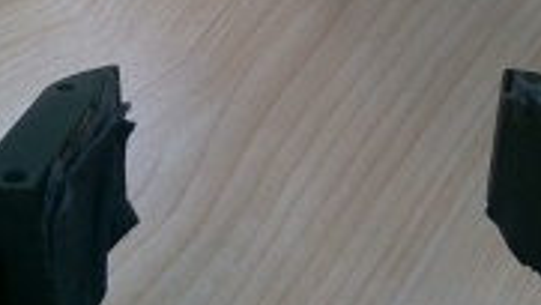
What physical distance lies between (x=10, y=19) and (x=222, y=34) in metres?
0.063

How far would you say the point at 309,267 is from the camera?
0.594ft

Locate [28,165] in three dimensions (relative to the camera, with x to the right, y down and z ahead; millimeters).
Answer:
(-28, 2, 74)

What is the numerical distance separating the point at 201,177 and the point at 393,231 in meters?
0.058

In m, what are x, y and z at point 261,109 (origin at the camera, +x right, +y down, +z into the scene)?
(-0.003, -0.013, 0.195)

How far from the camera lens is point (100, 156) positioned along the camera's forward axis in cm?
9.0

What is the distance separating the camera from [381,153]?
0.202m

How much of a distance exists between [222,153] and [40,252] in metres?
0.116

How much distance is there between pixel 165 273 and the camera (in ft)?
0.553

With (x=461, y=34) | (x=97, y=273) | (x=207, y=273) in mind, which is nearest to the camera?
(x=97, y=273)

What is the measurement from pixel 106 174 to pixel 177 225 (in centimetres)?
8.4

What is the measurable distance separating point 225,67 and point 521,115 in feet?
0.373

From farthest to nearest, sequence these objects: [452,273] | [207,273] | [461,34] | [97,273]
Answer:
[461,34] → [452,273] → [207,273] → [97,273]

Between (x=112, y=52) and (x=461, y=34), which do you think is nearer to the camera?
(x=112, y=52)

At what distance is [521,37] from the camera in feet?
0.787

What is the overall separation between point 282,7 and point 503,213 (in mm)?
127

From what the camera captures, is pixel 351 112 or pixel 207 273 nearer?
pixel 207 273

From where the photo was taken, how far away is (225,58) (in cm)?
19.8

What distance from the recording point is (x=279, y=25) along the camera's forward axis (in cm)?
20.9

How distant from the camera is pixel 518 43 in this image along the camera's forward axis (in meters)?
0.239

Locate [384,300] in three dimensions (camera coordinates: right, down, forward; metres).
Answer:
(0.031, 0.041, 0.184)

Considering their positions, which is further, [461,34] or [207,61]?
[461,34]

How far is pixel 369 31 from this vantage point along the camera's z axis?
0.220 m
